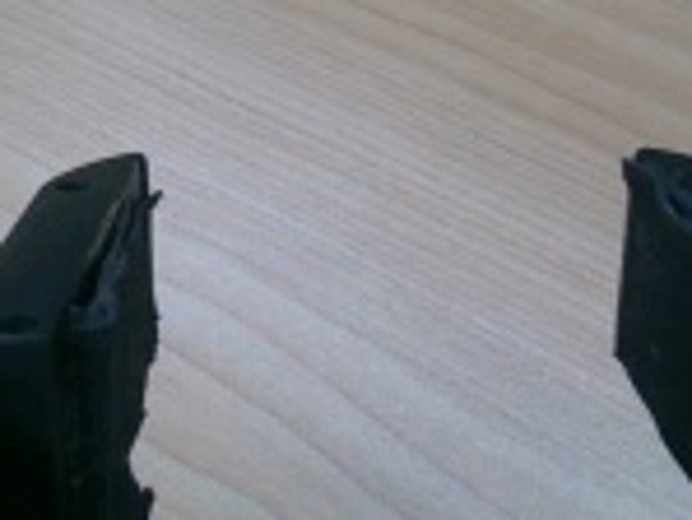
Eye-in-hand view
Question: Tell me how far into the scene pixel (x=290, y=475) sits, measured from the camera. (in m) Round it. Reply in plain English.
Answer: The depth of pixel (x=290, y=475) is 0.20 m.

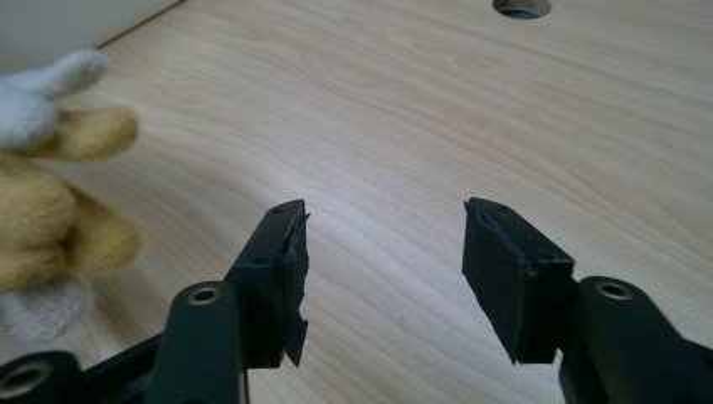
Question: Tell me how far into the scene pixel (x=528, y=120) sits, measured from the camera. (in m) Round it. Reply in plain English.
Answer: The depth of pixel (x=528, y=120) is 0.24 m.

